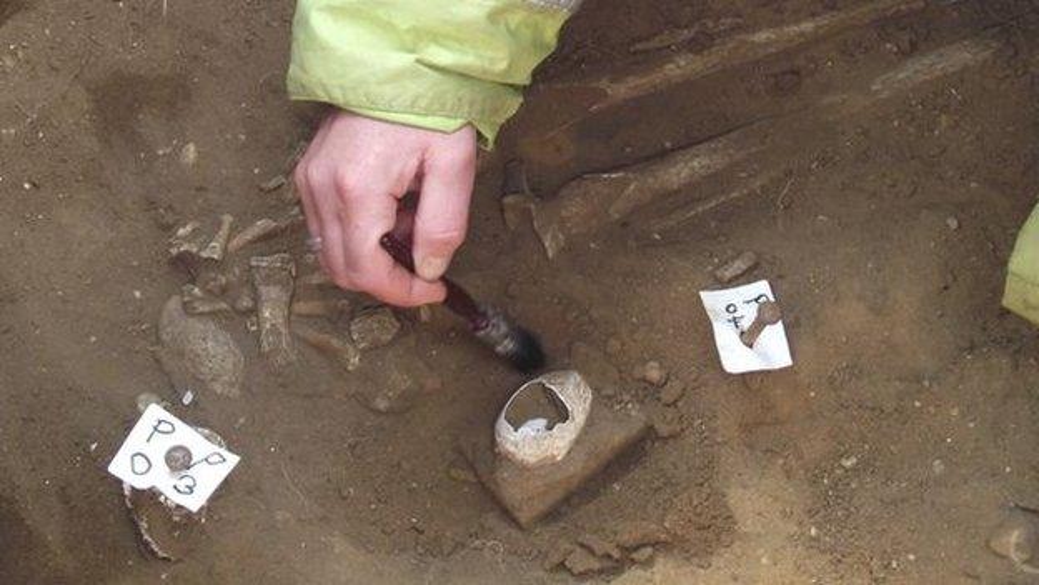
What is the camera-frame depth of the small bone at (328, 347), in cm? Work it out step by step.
Edge pixels: (294, 323), (358, 367)
Real size parallel to the image plane ≈ 14.2 cm
Apparent size = sqrt((358 - 294)^2 + (367 - 323)^2) = 78 px
Focal length ≈ 1320 px
Distance from the camera = focal length * real size / apparent size = 1320 * 14.2 / 78 = 240.3 cm
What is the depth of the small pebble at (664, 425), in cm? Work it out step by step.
Edge pixels: (651, 424), (681, 424)
Real size parallel to the image plane ≈ 5.5 cm
Apparent size = 681 - 651 = 30 px
Distance from the camera = focal length * real size / apparent size = 1320 * 5.5 / 30 = 242.0 cm
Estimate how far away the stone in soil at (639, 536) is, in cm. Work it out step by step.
Edge pixels: (615, 538), (668, 532)
Real size parallel to the image plane ≈ 9.7 cm
Apparent size = sqrt((668 - 615)^2 + (538 - 532)^2) = 53 px
Distance from the camera = focal length * real size / apparent size = 1320 * 9.7 / 53 = 241.6 cm
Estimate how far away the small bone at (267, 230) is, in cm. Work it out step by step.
Edge pixels: (226, 248), (300, 214)
Real size parallel to the image plane ≈ 15.2 cm
Apparent size = sqrt((300 - 226)^2 + (248 - 214)^2) = 81 px
Distance from the camera = focal length * real size / apparent size = 1320 * 15.2 / 81 = 247.7 cm
